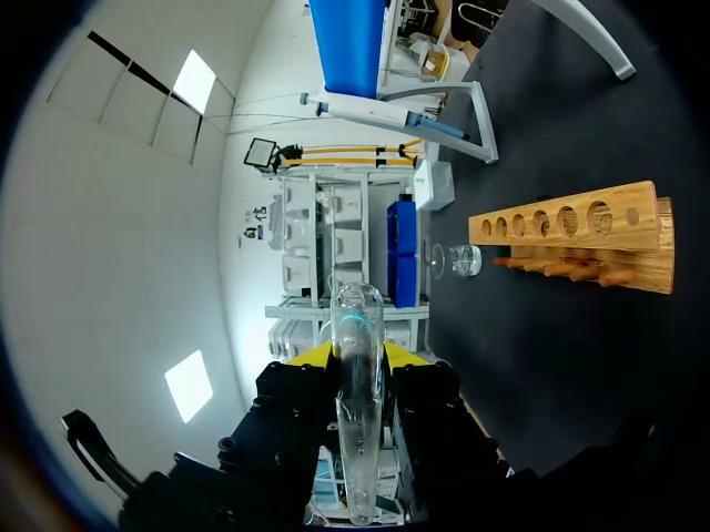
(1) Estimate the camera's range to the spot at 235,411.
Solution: About 2.3m.
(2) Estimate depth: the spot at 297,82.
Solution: Somewhere near 2.3m.
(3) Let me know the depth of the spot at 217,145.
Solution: Somewhere near 2.2m.
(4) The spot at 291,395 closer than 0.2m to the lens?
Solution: yes
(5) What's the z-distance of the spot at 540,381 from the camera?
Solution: Depth: 0.2m.
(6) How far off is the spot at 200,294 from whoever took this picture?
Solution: I'd estimate 2.0m.
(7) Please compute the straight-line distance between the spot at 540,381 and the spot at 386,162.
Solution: About 1.7m.
